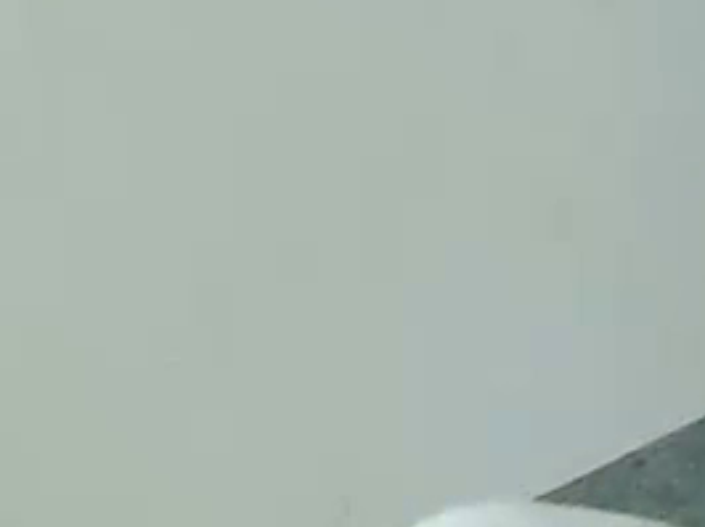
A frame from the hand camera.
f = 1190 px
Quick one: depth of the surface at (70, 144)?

roughly 54.5 cm

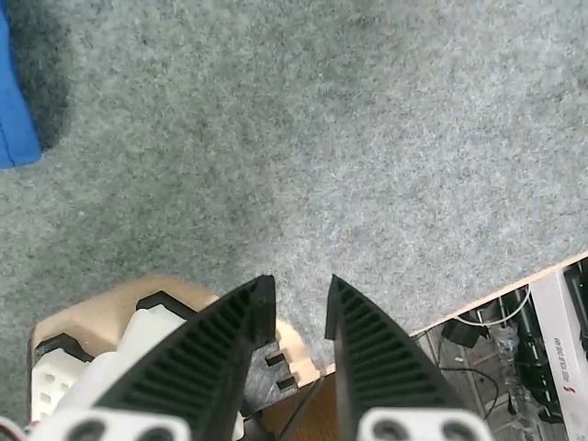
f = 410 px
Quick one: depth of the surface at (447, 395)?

roughly 8.3 cm

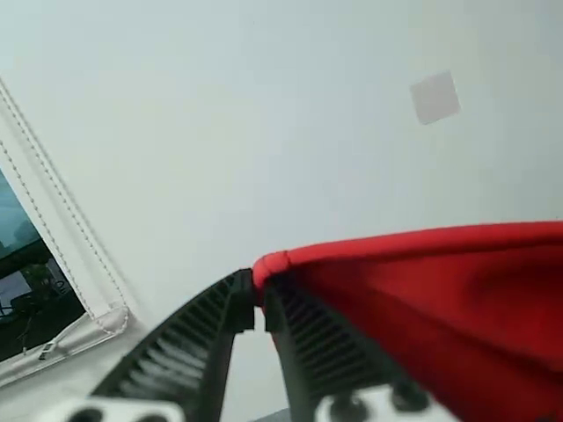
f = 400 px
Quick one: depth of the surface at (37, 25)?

roughly 53.7 cm

